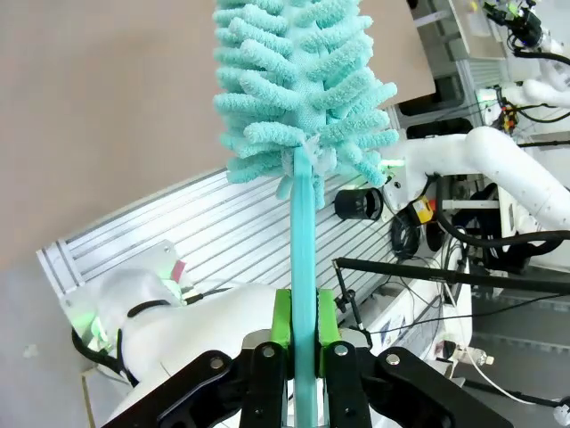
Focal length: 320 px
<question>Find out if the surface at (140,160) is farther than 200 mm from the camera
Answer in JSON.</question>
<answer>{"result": true}</answer>
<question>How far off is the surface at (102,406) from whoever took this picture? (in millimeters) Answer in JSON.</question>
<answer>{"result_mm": 913}</answer>
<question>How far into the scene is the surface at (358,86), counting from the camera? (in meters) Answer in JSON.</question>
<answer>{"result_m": 0.114}</answer>
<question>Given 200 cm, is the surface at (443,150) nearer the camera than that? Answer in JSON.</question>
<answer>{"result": true}</answer>
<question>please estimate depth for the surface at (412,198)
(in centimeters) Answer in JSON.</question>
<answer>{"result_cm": 89.3}</answer>
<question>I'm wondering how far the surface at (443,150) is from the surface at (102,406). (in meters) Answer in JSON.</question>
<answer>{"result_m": 1.412}</answer>
